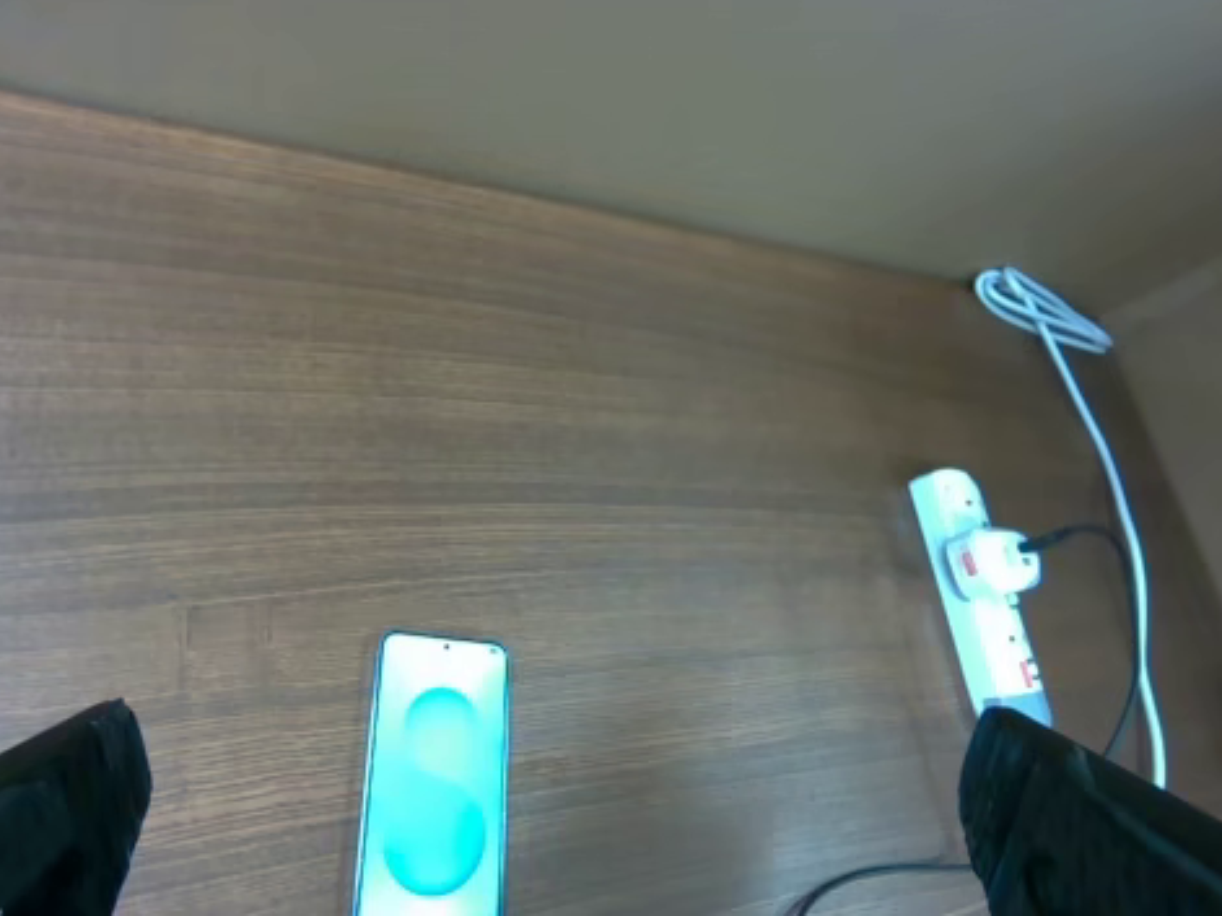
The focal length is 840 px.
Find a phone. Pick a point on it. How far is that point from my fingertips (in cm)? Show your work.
Where the fingertips would meet: pixel (558, 748), depth: about 9.5 cm
Phone: pixel (437, 771), depth: about 40.7 cm
Ahead = object depth - fingertip depth = 40.7 - 9.5 = 31.2 cm
Right of the fingertips: about -6.2 cm
Down from the fingertips: about 12.2 cm
Straight-line distance = sqrt(ahead^2 + right^2 + down^2) = sqrt(31.2^2 + (-6.2)^2 + 12.2^2) = 34.1 cm
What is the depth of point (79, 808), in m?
0.081
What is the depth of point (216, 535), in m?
0.409
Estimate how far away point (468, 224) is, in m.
0.562
